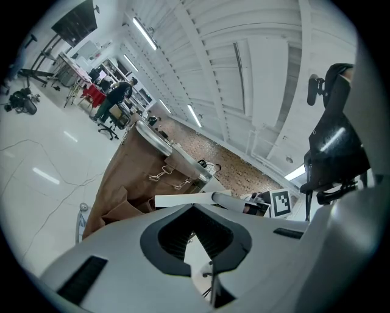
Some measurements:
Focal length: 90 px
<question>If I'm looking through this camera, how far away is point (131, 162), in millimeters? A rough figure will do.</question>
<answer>229</answer>
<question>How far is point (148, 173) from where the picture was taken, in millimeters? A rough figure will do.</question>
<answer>254</answer>
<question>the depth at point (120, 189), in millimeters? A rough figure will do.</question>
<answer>220</answer>
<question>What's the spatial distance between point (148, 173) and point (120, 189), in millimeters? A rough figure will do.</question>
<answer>104</answer>
